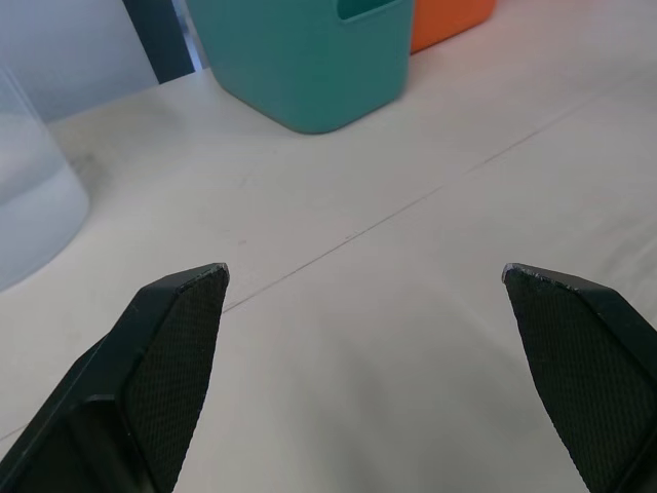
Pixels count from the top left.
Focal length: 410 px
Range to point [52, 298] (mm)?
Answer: 277 millimetres
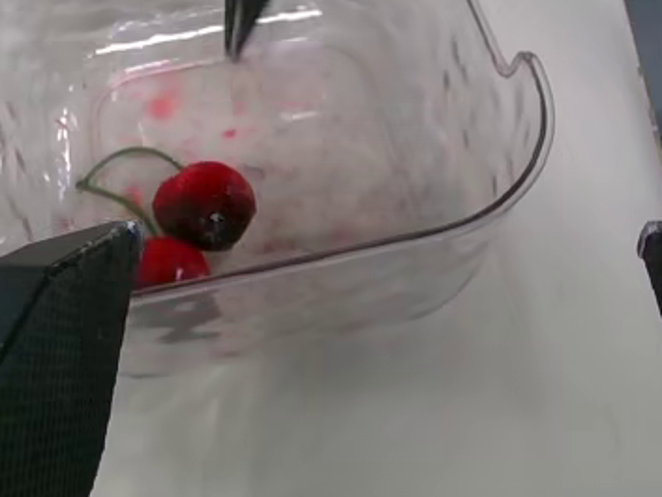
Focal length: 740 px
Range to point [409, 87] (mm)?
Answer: 268 millimetres
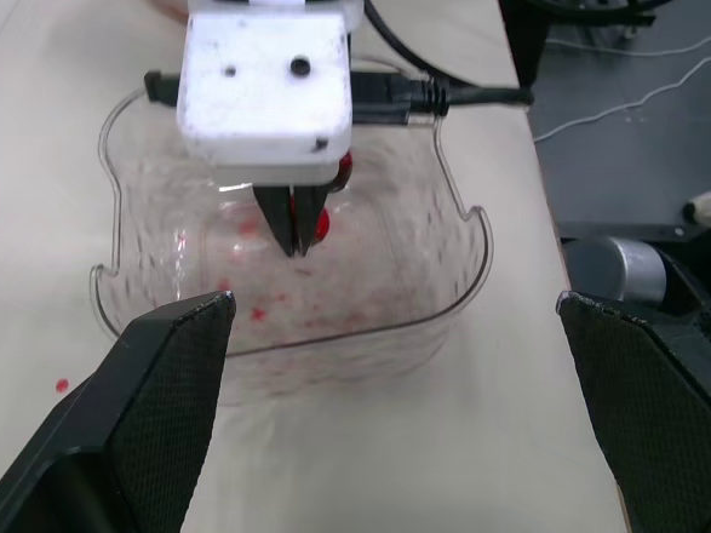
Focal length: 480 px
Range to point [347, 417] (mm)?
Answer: 218 millimetres
